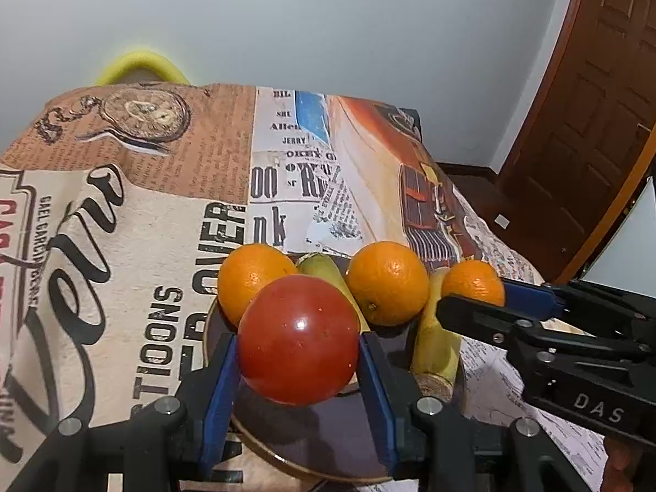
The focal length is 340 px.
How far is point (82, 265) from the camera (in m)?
0.23
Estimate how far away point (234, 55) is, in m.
1.05
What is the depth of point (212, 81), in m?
1.09
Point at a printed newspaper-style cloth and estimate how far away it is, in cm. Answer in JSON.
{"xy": [79, 259], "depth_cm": 22.5}
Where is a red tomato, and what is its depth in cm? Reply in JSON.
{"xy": [298, 339], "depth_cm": 10.3}
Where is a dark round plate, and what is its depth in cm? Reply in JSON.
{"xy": [327, 442], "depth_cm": 18.2}
